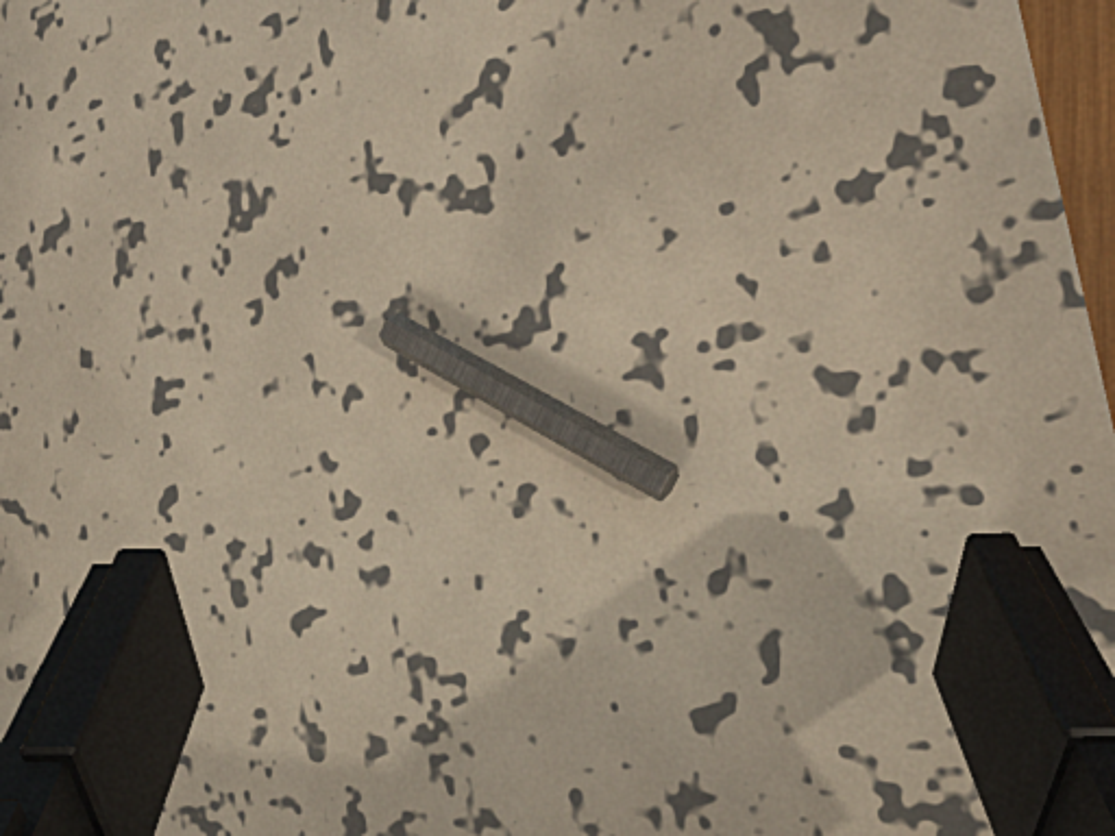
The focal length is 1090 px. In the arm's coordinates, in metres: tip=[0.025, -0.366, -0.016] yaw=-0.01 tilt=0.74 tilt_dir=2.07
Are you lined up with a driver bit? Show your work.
Driver bit: pixel (532, 408)
Where the gripper would land if it went straight down: (660, 580)
Offset right in the picture ≈ -0.017 m
Offset up in the picture ≈ 0.026 m
Picture right, in the arm's axes = (cos(yaw), sin(yaw)) = (cos(-0.01), sin(-0.01)) = (1.000, -0.010)
Picture up, in the arm's axes = (-sin(yaw), cos(yaw)) = (0.010, 1.000)
Move = offset right × picture right + offset up × picture up = -0.017 × (1.000, -0.010) + 0.026 × (0.010, 1.000) = (-0.017, 0.026) m
Target = tip + move = (0.025, -0.366) + (-0.017, 0.026) = (0.008, -0.340) m
Distance to move = √((-0.017)² + 0.026²) = 0.031 m
Lined up (within 0.02 m)? 0.031 ≥ 0.02, so no
